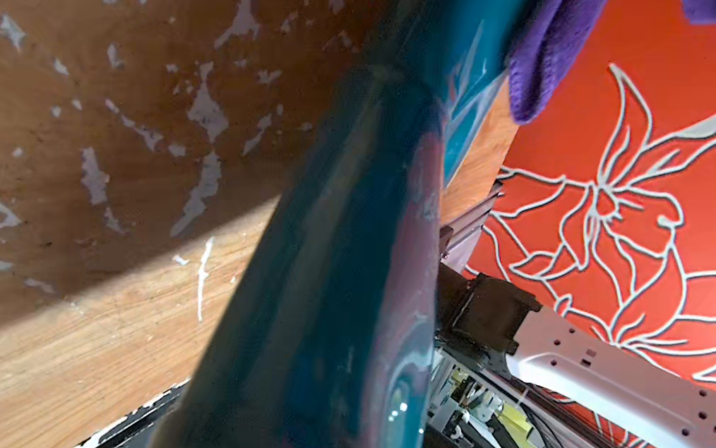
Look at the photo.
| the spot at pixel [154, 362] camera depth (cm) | 23.4 |
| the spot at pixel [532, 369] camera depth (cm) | 44.6 |
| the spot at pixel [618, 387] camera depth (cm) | 41.4 |
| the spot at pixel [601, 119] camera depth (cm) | 68.0 |
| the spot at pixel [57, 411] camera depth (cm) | 19.7 |
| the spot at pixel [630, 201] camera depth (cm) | 67.7 |
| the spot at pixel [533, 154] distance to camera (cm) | 73.9 |
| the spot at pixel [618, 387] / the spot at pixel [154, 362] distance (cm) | 39.2 |
